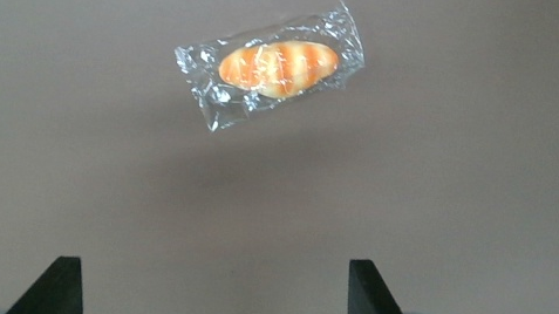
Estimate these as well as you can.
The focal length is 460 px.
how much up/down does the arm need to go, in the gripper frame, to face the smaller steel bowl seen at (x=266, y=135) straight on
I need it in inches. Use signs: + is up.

not in view

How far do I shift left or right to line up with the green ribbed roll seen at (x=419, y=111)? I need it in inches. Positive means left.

no green ribbed roll visible

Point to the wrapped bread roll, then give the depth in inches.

(x=273, y=68), 19.4 inches

